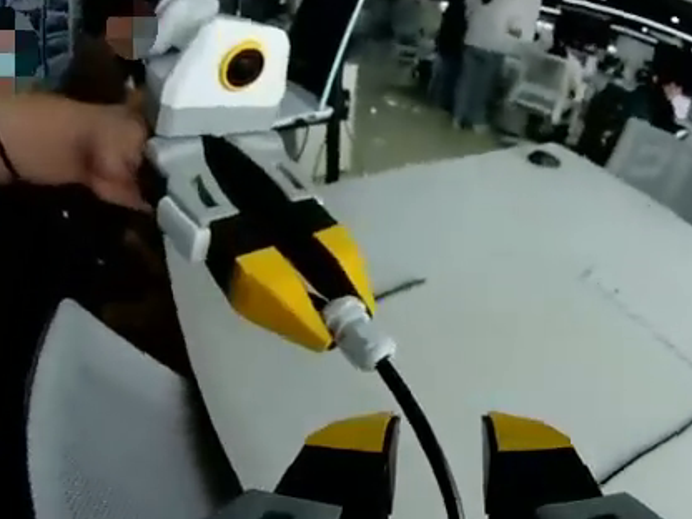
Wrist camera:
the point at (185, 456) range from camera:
11.3 inches
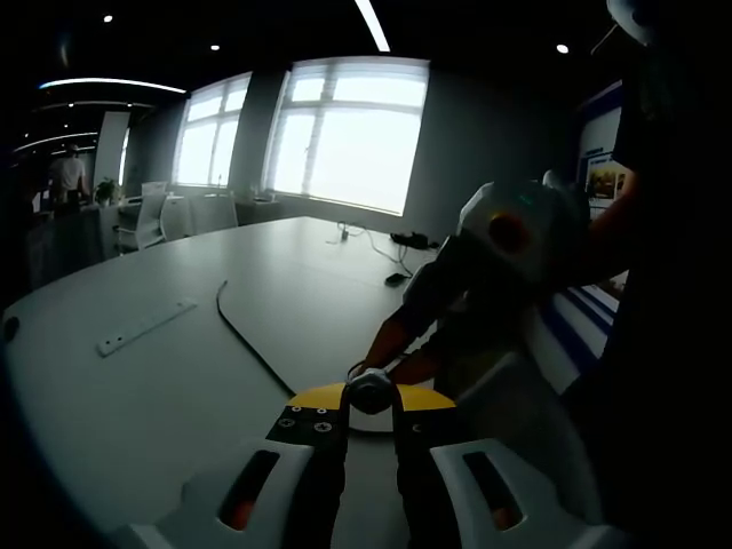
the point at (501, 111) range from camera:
64.6 inches
